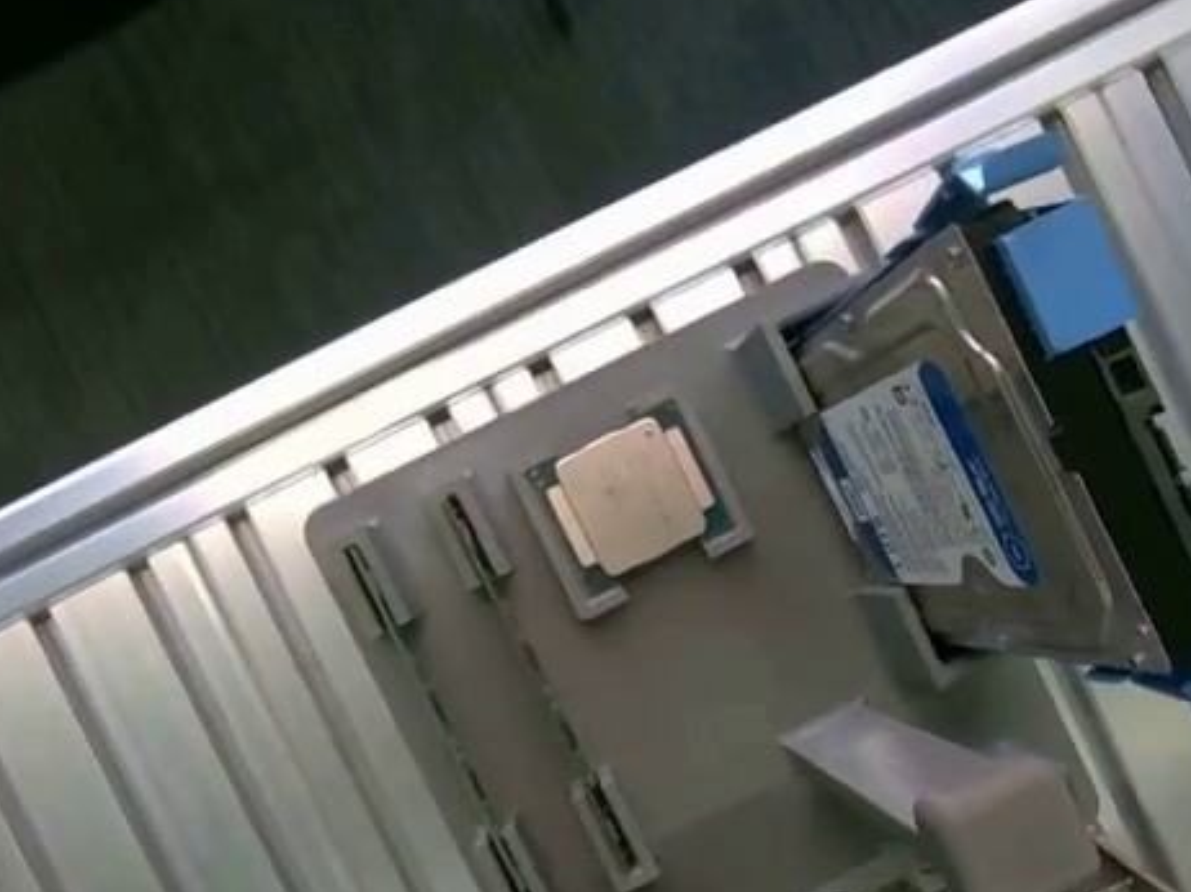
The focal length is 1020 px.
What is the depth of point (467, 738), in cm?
35.1
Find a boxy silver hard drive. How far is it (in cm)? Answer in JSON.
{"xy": [986, 473], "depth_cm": 23.1}
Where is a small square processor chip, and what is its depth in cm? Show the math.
Position in the image: (632, 496)
Endpoints: (562, 530), (698, 462)
Size in pixels = sqrt((698 - 562)^2 + (530 - 462)^2) = 152 px
Physical size: about 5.0 cm
Distance = focal length * physical size / size in pixels = 1020 * 5.0 / 152 = 33.6 cm
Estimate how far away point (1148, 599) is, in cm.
20.0
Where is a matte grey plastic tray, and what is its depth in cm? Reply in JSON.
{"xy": [728, 710], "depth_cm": 34.9}
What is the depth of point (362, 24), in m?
1.207
